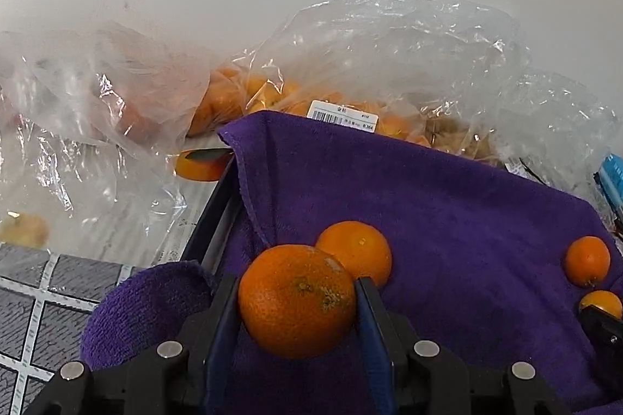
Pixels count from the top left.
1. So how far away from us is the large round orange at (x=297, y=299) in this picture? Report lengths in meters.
0.097 meters
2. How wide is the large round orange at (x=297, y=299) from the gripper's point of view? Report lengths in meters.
0.038 meters
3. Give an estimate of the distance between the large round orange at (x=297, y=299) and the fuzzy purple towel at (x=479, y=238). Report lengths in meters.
0.178 meters
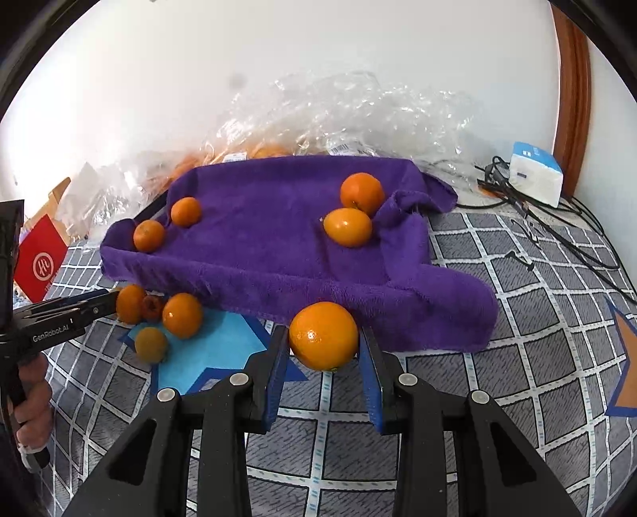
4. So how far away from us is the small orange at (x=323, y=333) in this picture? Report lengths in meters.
0.102 meters
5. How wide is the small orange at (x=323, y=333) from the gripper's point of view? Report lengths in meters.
0.031 meters
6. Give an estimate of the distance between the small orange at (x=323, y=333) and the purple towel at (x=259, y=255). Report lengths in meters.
0.123 meters
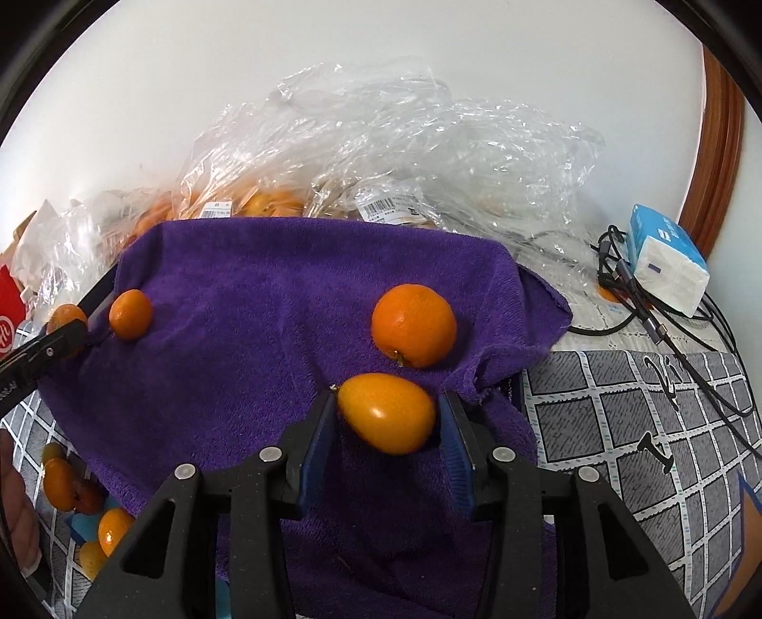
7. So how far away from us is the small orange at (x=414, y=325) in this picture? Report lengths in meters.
0.128 meters
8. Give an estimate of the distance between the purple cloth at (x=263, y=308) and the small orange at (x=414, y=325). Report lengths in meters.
0.107 meters
